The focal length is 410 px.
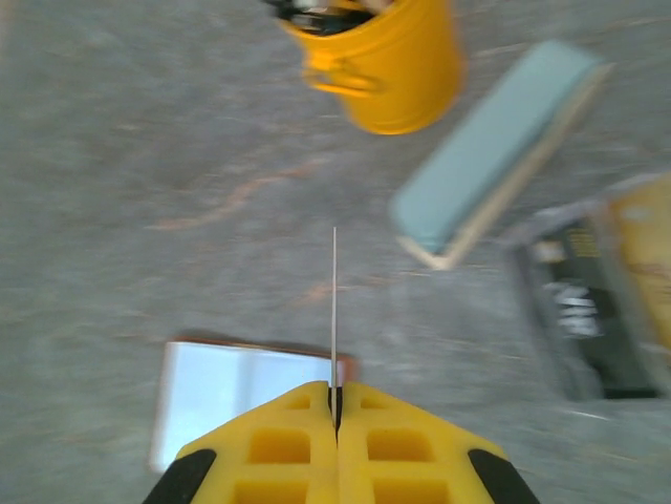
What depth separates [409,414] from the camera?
75 mm

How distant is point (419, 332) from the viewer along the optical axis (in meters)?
0.27

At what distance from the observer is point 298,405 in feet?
0.26

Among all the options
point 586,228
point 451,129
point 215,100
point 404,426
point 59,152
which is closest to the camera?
point 404,426

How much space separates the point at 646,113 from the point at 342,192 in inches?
7.86

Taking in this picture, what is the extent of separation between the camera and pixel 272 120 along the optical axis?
35.1 centimetres

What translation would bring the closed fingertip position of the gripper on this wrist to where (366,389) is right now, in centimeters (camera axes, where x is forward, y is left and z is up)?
(-0.7, -0.5, 0.6)

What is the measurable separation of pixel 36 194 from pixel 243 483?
0.52 meters

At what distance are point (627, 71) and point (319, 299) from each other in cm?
25.1

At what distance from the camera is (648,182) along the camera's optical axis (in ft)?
0.63

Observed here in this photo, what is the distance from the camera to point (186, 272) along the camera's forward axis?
13.96 inches

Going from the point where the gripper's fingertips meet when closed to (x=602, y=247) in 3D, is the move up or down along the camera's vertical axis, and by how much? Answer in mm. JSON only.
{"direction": "up", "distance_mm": 36}

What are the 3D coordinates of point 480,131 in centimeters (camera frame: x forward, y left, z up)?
(22.3, -7.7, 6.4)

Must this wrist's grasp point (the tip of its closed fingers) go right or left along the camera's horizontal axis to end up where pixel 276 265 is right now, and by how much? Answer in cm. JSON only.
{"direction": "left", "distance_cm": 5.0}

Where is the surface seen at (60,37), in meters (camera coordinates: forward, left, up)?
(0.499, 0.343, 0.259)

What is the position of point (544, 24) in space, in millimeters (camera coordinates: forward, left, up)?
(280, -141, 154)

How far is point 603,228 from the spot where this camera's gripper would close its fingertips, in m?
0.18

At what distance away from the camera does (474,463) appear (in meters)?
0.06

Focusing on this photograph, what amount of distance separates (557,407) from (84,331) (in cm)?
39.9

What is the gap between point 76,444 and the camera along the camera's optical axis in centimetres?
36.4

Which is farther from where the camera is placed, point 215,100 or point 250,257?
point 215,100

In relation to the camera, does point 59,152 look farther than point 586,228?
Yes

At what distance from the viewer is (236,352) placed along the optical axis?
12.22 inches

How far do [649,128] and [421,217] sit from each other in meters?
0.15

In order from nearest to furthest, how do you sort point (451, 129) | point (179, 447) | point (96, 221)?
point (451, 129) < point (179, 447) < point (96, 221)

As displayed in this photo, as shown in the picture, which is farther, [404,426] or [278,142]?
[278,142]
